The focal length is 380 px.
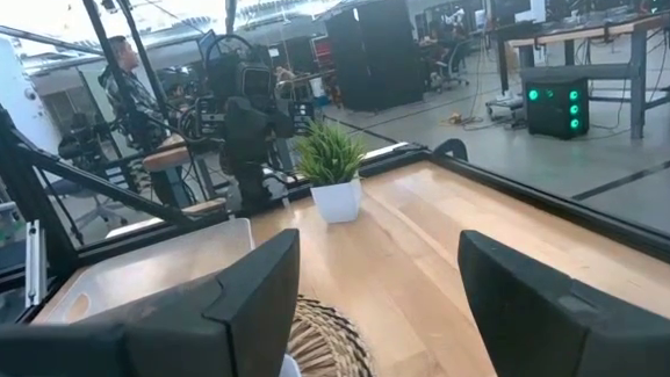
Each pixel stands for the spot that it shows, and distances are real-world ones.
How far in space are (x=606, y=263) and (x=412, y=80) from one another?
508.3cm

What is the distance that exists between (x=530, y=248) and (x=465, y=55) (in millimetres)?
4942

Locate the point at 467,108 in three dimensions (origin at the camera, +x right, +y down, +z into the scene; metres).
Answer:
(1.647, -0.996, 4.640)

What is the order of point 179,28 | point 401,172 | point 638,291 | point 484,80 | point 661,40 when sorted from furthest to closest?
1. point 484,80
2. point 179,28
3. point 661,40
4. point 401,172
5. point 638,291

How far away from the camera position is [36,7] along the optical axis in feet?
11.24

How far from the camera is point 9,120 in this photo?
0.64 metres

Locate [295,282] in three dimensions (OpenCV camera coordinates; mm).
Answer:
(-10, 24, 98)

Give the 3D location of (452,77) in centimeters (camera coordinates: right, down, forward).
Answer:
(154.3, -146.4, 490.8)

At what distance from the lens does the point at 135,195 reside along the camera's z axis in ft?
2.31

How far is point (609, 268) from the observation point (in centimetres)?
35.5

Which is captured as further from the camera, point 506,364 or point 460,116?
point 460,116

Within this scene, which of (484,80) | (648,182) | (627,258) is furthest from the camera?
(484,80)

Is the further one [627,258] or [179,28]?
[179,28]

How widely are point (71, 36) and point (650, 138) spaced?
5013 millimetres

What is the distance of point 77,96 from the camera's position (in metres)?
3.55

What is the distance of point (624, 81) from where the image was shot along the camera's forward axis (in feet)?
10.04

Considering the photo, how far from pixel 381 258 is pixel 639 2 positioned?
3730 millimetres

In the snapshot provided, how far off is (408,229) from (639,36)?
3.21 metres

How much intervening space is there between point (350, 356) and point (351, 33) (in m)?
4.94

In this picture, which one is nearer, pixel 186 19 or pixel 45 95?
pixel 45 95

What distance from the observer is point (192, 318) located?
0.06 m

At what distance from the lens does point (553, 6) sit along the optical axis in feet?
11.87

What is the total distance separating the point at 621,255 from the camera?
14.41 inches
